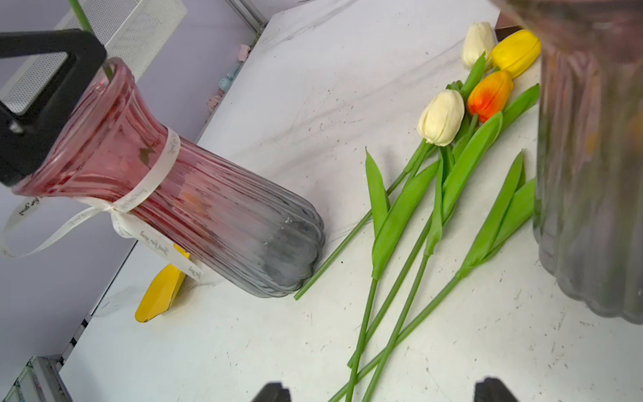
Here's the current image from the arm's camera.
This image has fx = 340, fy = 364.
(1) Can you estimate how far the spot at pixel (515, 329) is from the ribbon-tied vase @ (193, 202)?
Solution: I'd say 25.1 cm.
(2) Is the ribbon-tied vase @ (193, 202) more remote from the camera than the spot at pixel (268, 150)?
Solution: No
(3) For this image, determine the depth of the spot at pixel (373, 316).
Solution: Maybe 28.8 cm.
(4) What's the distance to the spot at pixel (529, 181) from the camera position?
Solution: I'd estimate 25.1 cm.
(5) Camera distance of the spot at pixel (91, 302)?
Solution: Its depth is about 68.5 cm.
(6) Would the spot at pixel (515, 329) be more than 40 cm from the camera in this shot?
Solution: No
